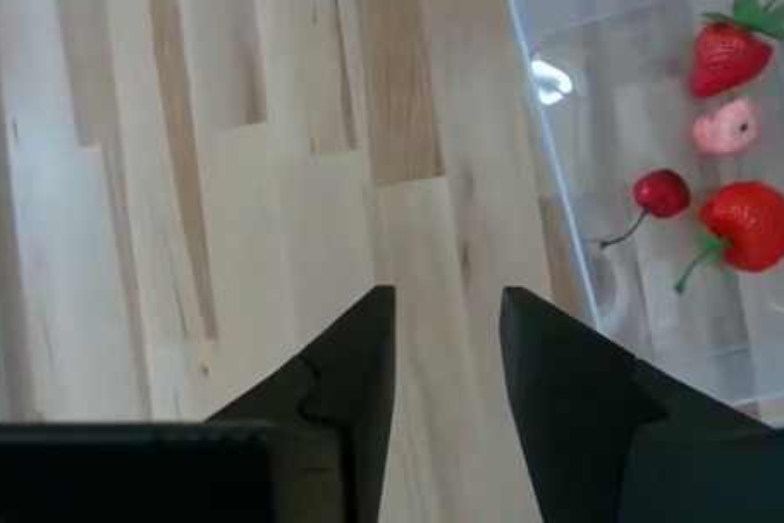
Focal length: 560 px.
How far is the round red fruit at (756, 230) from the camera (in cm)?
24.6
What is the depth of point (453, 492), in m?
0.28
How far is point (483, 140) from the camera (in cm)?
28.6
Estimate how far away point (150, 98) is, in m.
0.31
